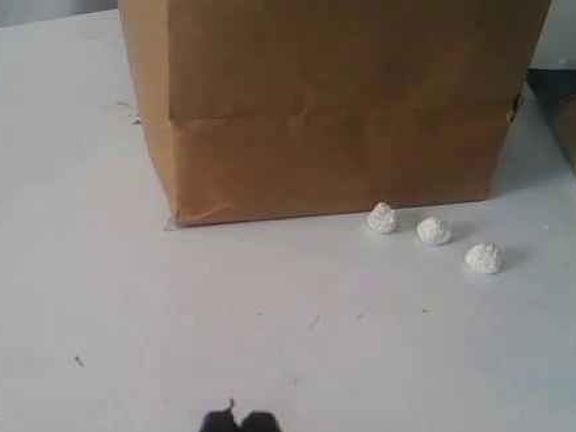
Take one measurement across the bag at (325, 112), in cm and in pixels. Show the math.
Actual span ≈ 23.2 cm
Opposite edges: (141, 112), (512, 112)
Apparent span = 512 - 141 = 371 px
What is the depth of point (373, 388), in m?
0.314
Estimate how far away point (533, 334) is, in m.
0.345
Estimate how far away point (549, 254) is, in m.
0.398
